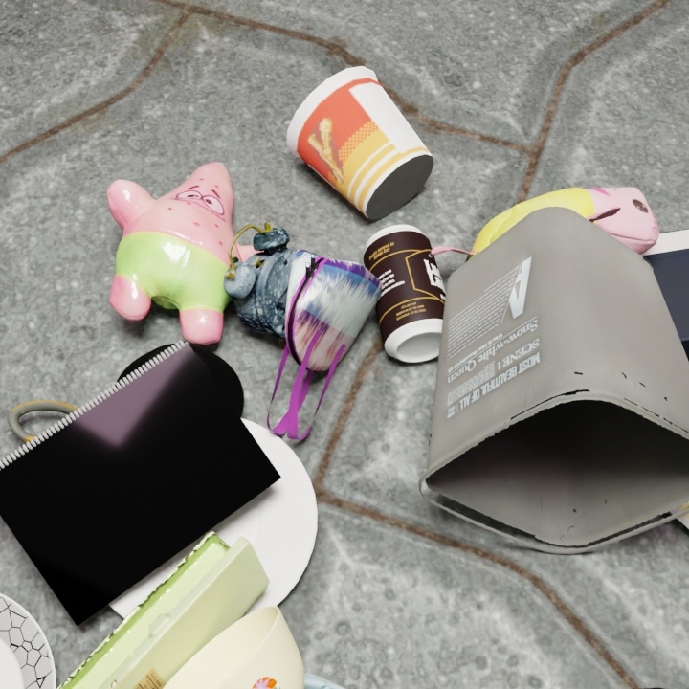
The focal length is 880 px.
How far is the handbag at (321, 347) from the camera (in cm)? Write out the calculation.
Endpoints: (340, 260), (295, 441)
Actual size ≈ 17.4 cm
Size in the image = √((340 - 295)² + (441 - 260)²) = 187 px
Depth = focal length × actual size / size in the image = 880 × 17.4 / 187 = 81.9 cm
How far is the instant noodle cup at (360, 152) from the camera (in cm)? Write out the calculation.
Endpoints: (315, 87), (400, 208)
Actual size ≈ 16.0 cm
Size in the image = √((400 - 315)² + (208 - 87)²) = 148 px
Depth = focal length × actual size / size in the image = 880 × 16.0 / 148 = 95.1 cm
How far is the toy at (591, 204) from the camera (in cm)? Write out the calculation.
Endpoints: (433, 248), (655, 244)
Actual size ≈ 22.2 cm
Size in the image = √((655 - 433)² + (248 - 244)²) = 222 px
Depth = focal length × actual size / size in the image = 880 × 22.2 / 222 = 88.0 cm
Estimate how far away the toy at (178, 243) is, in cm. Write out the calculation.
Endpoints: (202, 164), (202, 345)
Actual size ≈ 18.6 cm
Size in the image = 345 - 164 = 181 px
Depth = focal length × actual size / size in the image = 880 × 18.6 / 181 = 90.4 cm
